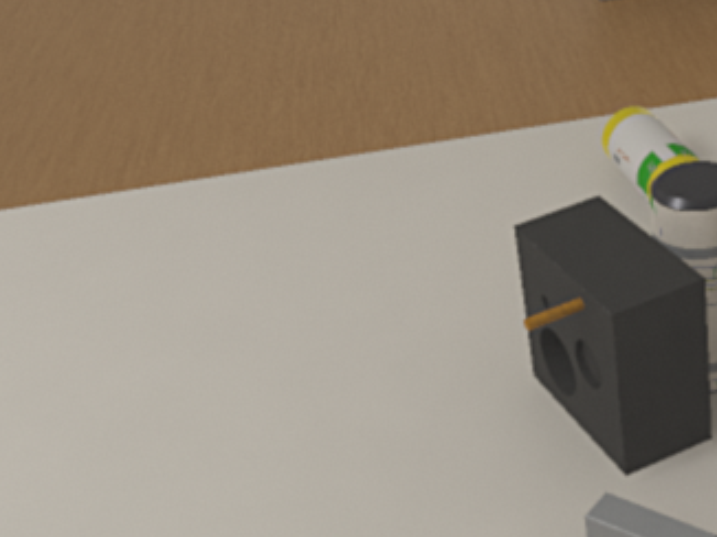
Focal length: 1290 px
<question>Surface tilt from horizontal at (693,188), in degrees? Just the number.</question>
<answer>0</answer>
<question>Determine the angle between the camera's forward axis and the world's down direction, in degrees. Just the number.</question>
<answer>59</answer>
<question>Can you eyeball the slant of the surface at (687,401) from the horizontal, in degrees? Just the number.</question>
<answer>90</answer>
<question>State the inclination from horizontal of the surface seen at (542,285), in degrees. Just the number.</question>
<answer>89</answer>
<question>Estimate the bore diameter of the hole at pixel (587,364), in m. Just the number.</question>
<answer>0.03</answer>
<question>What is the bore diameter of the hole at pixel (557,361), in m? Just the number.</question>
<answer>0.04</answer>
